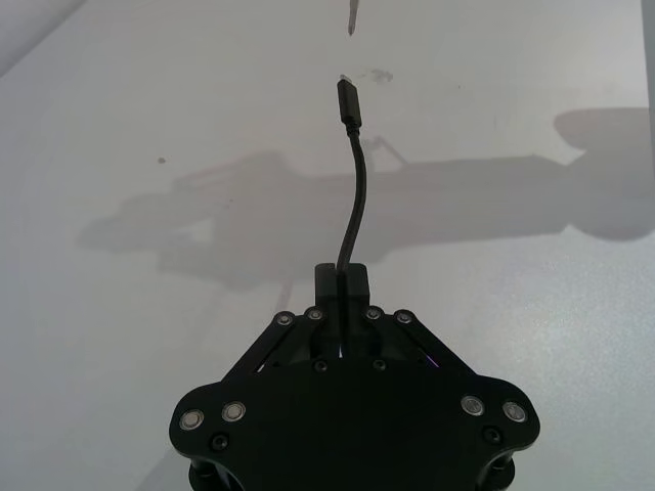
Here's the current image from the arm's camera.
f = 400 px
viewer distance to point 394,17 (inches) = 14.9
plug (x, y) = 348,101
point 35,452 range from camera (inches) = 8.5
